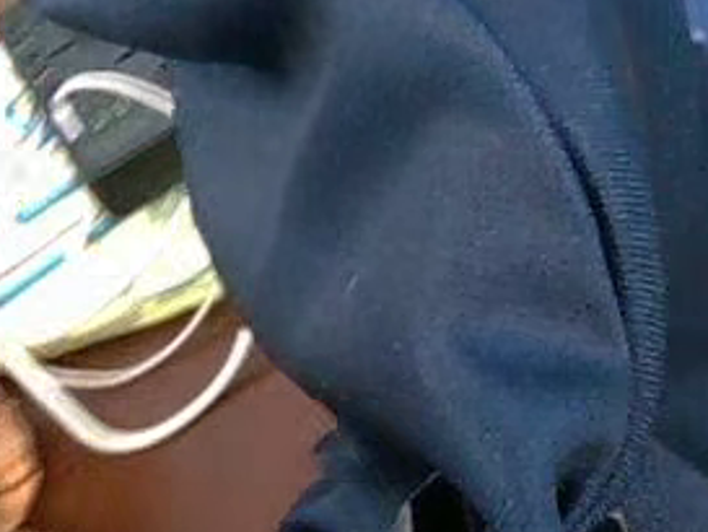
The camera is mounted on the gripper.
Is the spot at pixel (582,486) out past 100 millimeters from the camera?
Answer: No.
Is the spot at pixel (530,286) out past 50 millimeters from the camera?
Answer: Yes.
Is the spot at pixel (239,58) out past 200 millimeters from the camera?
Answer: No.
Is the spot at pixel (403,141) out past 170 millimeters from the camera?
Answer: No.
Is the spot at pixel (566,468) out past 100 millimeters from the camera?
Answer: No.
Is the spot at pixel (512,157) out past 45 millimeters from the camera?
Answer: Yes.
